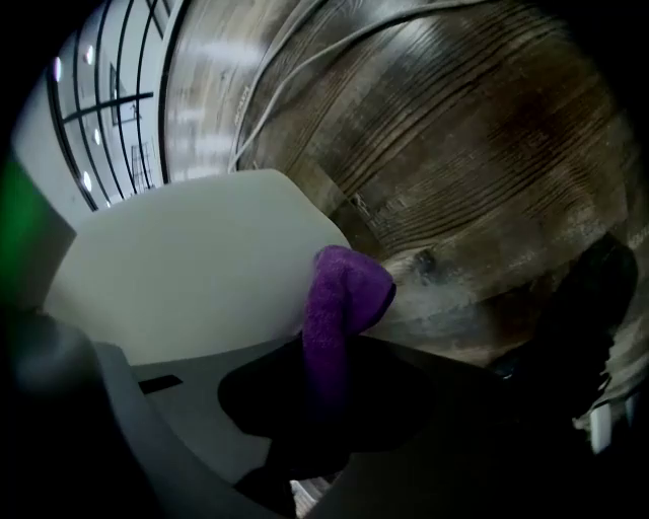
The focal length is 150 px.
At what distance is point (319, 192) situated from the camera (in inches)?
8.05

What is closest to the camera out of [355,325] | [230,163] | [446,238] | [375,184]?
[355,325]

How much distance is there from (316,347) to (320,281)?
0.04 m

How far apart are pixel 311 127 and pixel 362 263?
187mm

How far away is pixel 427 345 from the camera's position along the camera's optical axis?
0.21 metres

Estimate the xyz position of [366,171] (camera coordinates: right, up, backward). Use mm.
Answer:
(44, 101, -155)

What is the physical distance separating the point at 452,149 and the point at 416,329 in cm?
23.8

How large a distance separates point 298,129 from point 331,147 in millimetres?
63

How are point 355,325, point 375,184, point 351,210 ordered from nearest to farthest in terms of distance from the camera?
point 355,325
point 375,184
point 351,210

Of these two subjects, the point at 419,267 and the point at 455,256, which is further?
the point at 419,267

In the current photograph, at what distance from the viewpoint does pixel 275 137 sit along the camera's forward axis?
0.654 feet

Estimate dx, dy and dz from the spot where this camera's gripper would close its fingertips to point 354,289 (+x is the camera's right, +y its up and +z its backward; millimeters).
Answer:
(27, 32, -5)

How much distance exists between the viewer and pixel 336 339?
0.09 meters

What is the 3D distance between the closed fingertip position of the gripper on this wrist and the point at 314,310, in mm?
23

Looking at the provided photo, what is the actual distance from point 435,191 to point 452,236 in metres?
0.05

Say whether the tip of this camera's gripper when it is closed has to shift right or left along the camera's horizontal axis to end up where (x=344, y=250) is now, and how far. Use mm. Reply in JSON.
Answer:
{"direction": "right", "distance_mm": 20}

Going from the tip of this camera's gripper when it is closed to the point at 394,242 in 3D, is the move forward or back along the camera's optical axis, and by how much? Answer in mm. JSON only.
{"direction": "forward", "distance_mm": 69}

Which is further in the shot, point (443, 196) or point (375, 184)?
point (375, 184)

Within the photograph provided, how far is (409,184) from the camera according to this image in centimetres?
13.6

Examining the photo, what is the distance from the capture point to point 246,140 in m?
0.23

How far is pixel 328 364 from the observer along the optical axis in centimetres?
8.1

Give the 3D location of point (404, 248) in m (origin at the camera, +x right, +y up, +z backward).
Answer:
(0.091, 0.015, -0.172)

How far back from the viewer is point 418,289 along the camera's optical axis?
181 millimetres

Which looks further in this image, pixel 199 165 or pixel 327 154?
pixel 199 165

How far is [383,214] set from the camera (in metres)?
0.17

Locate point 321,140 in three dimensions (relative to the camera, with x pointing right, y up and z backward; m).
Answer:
(-0.007, 0.154, -0.164)

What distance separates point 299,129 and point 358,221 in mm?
155
